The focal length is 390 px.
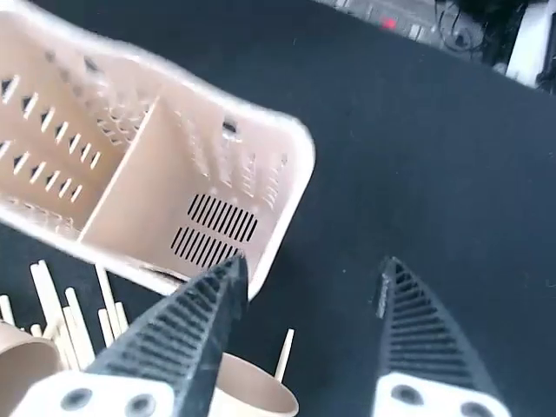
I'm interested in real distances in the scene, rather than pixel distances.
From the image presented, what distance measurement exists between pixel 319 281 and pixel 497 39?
0.990 metres

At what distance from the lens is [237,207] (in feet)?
0.961

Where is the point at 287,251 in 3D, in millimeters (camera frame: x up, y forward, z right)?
(-36, 290, 10)

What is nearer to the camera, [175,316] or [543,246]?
[175,316]

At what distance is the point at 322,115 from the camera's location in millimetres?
309

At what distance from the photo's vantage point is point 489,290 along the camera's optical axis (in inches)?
11.50

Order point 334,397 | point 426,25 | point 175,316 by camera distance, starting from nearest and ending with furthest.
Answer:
1. point 175,316
2. point 334,397
3. point 426,25

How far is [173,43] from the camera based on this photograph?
319 mm

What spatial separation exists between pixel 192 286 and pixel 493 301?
263mm

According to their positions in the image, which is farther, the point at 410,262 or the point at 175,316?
the point at 410,262

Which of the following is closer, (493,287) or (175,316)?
(175,316)

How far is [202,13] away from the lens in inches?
12.67

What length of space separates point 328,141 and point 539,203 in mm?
170

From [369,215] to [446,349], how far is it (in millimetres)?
213

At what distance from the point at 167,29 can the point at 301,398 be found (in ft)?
0.976

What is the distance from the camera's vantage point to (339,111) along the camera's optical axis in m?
0.310

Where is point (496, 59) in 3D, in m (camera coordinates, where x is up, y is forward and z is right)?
(0.352, 0.973, 0.549)

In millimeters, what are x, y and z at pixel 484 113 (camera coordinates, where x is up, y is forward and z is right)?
(71, 317, 169)

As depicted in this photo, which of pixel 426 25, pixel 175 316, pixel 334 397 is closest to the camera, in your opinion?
pixel 175 316

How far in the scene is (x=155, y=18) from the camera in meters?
0.318

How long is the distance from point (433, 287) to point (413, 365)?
0.743 ft

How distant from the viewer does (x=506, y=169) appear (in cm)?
31.0

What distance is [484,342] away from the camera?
286 mm
